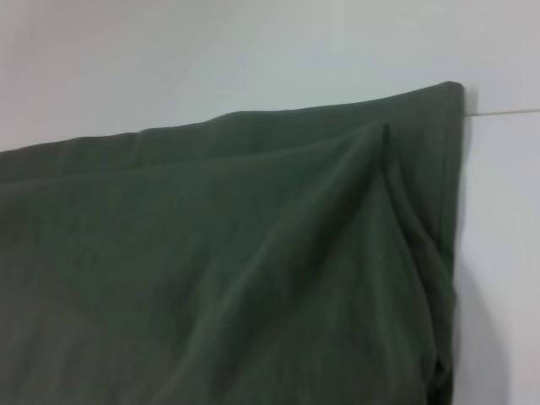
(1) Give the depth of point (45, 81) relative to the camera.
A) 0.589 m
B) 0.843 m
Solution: A) 0.589 m
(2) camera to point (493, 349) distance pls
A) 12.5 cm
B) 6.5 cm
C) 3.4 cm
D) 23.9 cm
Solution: D) 23.9 cm
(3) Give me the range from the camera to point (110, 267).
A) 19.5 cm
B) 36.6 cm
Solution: B) 36.6 cm
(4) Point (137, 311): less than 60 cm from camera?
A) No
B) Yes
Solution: B) Yes
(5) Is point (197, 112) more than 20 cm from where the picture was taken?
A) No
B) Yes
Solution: B) Yes
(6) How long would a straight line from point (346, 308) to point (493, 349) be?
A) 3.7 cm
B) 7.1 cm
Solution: B) 7.1 cm
